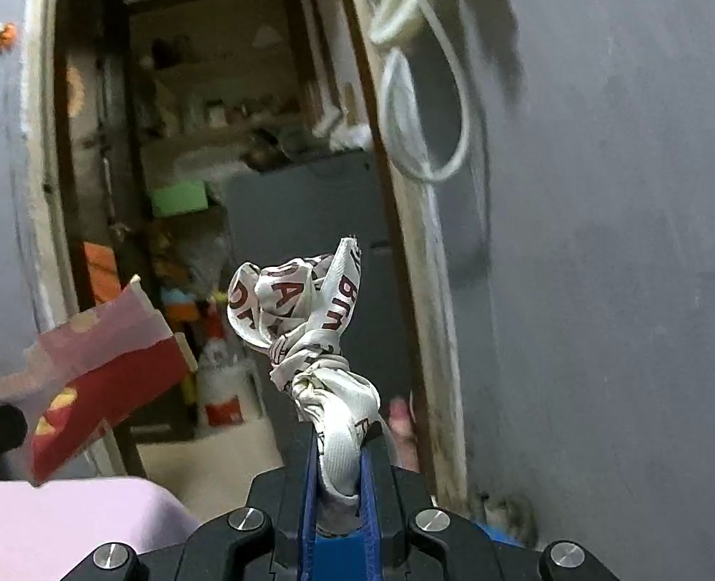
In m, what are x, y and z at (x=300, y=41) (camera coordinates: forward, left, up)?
(1.900, 0.259, 1.223)

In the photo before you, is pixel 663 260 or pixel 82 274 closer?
pixel 663 260

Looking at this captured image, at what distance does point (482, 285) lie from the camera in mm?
851

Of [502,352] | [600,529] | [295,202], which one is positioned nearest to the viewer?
[600,529]

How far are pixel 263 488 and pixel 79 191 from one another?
1.710 m

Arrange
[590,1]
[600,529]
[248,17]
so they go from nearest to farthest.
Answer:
[590,1] < [600,529] < [248,17]

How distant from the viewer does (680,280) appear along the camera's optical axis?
15.62 inches

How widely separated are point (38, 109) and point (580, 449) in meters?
1.160

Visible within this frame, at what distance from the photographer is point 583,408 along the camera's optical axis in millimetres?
607

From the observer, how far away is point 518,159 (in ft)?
2.195

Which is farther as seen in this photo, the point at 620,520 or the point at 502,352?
the point at 502,352

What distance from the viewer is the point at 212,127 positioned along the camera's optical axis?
190.5 centimetres

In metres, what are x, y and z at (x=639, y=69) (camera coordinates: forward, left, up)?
(0.376, -0.321, 0.254)

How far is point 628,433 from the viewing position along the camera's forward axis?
50.5 cm

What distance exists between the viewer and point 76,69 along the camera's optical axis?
133.0cm

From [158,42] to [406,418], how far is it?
208.2 centimetres

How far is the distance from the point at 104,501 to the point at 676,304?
23.82 inches

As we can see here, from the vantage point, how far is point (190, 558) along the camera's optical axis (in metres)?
0.061

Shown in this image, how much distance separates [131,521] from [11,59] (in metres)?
0.919

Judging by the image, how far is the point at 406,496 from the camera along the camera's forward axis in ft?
0.277

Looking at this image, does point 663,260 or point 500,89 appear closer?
point 663,260

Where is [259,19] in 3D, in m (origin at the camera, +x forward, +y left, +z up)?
(1.910, 0.473, 1.398)

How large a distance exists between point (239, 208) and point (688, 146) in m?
0.994
